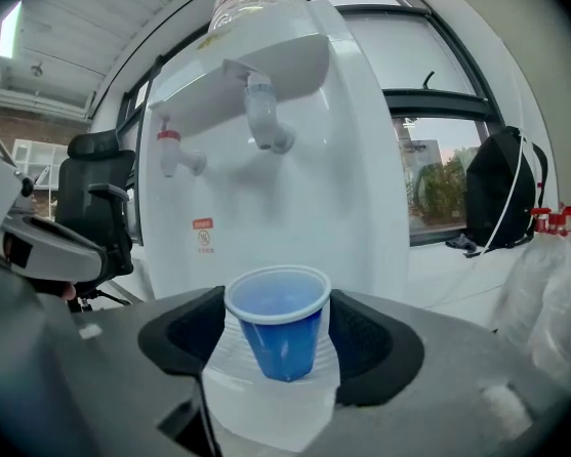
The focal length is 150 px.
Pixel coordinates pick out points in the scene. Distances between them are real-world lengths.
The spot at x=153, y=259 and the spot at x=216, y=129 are 19 cm apart.
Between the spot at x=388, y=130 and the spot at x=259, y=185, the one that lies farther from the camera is the spot at x=259, y=185.
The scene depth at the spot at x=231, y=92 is 13 cm.
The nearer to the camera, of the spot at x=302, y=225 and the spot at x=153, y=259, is the spot at x=302, y=225.
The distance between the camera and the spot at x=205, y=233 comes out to 17 cm.
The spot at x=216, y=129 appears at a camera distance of 15 cm.
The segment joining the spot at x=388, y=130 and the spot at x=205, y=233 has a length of 20 cm.
